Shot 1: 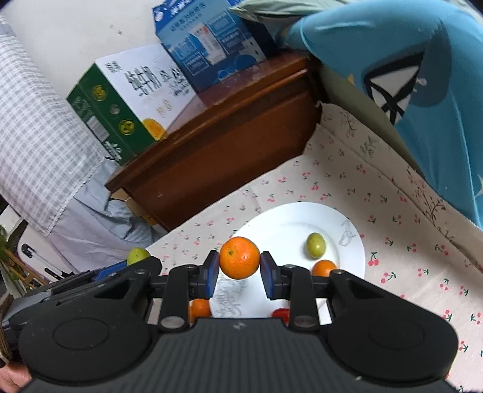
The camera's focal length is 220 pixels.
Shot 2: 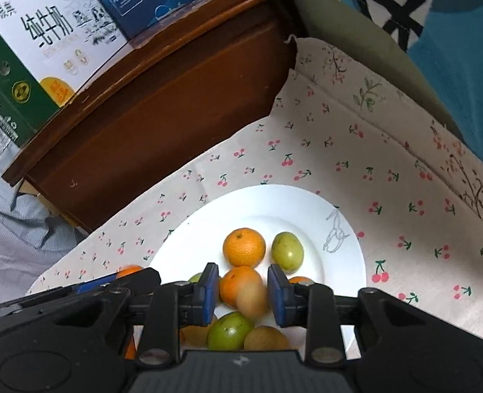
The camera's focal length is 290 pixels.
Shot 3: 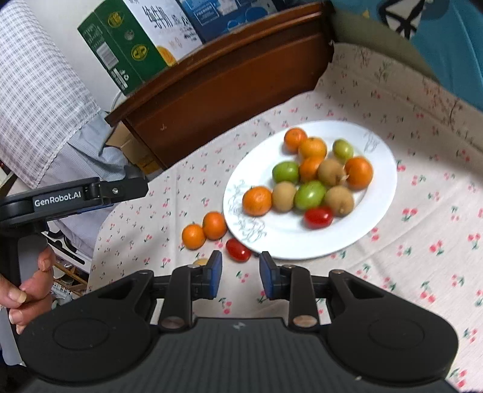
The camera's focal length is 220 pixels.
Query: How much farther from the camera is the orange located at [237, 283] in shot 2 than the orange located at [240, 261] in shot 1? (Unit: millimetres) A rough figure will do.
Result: 67 millimeters
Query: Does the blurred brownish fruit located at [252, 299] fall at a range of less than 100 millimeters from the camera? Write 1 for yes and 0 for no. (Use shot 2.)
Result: 0
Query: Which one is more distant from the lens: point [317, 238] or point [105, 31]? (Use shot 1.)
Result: point [105, 31]
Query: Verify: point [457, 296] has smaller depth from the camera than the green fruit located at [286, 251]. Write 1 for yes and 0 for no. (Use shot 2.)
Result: 1
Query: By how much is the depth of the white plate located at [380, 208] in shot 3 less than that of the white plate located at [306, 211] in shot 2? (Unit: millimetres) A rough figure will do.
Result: 63 millimeters
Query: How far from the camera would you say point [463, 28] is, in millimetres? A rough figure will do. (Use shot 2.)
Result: 81 millimeters
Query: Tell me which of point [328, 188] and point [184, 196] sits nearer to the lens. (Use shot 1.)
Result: point [328, 188]
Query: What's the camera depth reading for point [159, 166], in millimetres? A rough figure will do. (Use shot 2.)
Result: 406 millimeters
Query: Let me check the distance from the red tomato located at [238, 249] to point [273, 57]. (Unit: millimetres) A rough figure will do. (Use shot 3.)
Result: 333 millimeters
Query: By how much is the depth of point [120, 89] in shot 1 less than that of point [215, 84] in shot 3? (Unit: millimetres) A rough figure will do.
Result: 54 millimeters
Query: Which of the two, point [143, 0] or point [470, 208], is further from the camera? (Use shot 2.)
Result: point [143, 0]
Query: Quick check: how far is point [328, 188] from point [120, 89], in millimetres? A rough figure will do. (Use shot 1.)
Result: 385 millimeters
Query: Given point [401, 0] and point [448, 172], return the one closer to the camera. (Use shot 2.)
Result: point [401, 0]
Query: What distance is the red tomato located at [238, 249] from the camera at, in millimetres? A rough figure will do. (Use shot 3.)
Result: 219 millimeters
